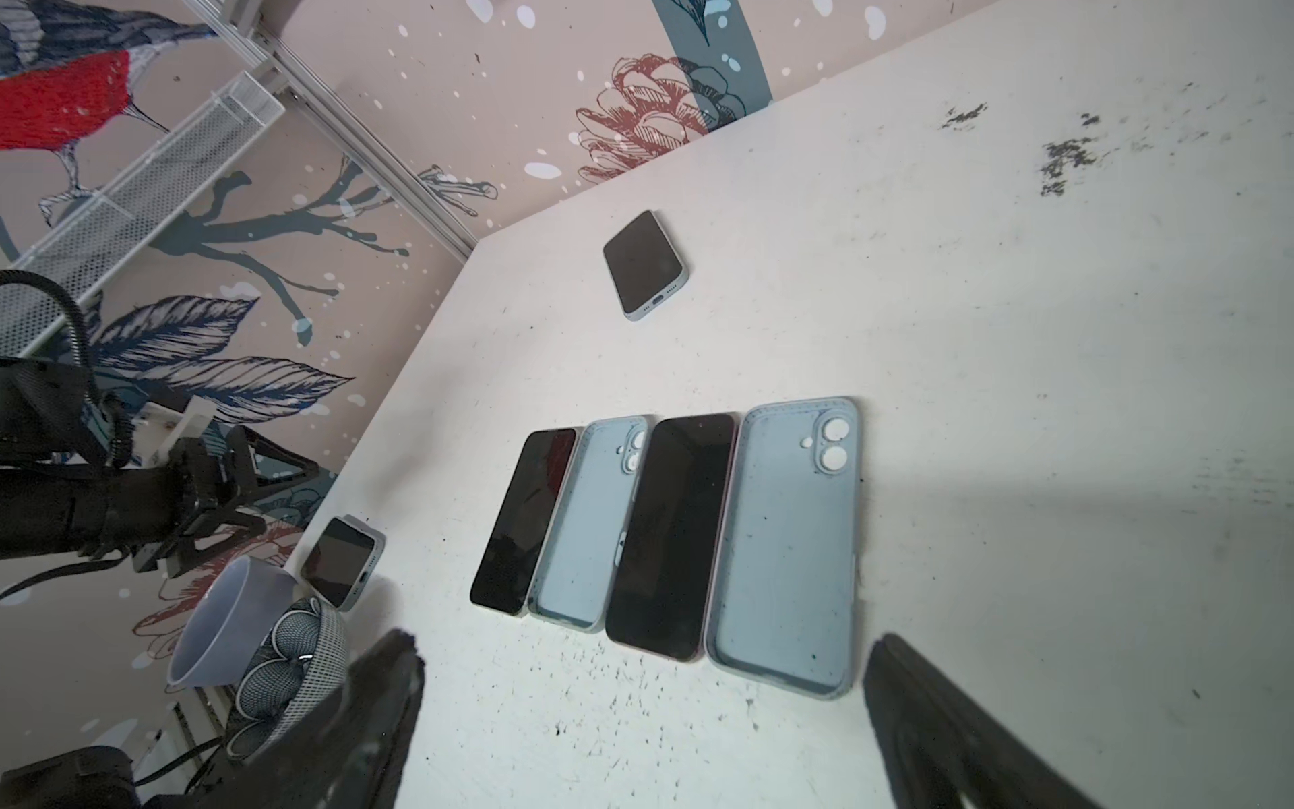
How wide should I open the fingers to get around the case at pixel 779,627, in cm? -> 7.7 cm
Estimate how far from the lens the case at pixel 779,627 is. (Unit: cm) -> 23.8 cm
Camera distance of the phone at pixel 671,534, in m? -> 0.296 m
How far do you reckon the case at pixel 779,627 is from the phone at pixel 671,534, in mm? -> 84 mm
